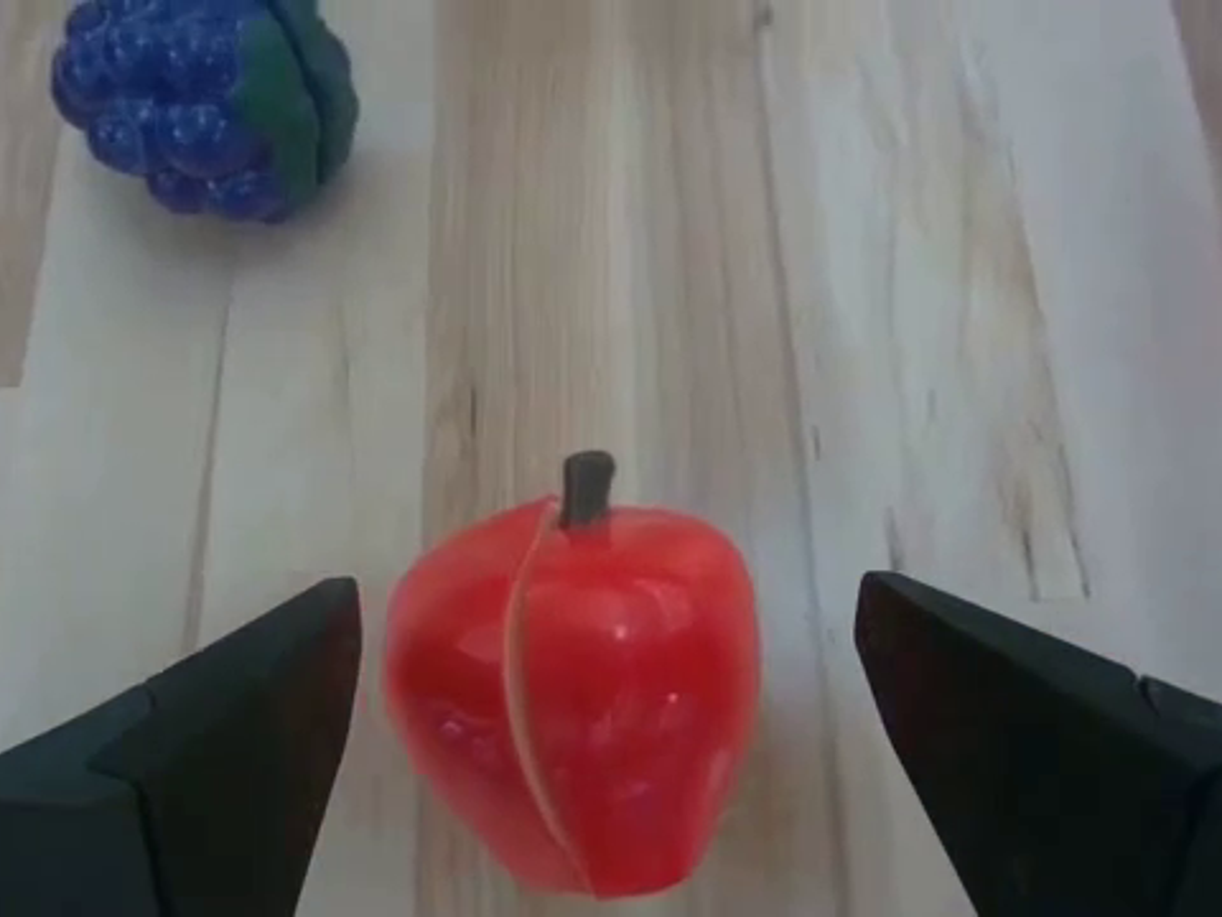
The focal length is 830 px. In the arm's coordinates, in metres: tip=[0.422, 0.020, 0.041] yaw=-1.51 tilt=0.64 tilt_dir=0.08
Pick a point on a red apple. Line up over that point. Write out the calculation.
Red apple: pixel (574, 653)
Where the gripper would land: (611, 605)
Offset right in the image ~ -0.004 m
Offset up in the image ~ -0.006 m
Image right, in the arm's axes = (cos(yaw), sin(yaw)) = (cos(-1.51), sin(-1.51)) = (0.061, -0.998)
Image up, in the arm's axes = (-sin(yaw), cos(yaw)) = (0.998, 0.061)
Move = offset right * image right + offset up * image up = -0.004 * (0.061, -0.998) + (-0.006) * (0.998, 0.061) = (-0.006, 0.004) m
Goal = tip + move = (0.422, 0.020) + (-0.006, 0.004) = (0.416, 0.024) m
Length of the move = sqrt((-0.006)**2 + 0.004**2) = 0.007 m
Lined up before the move (within 0.02 m)? 0.007 < 0.02, so yes
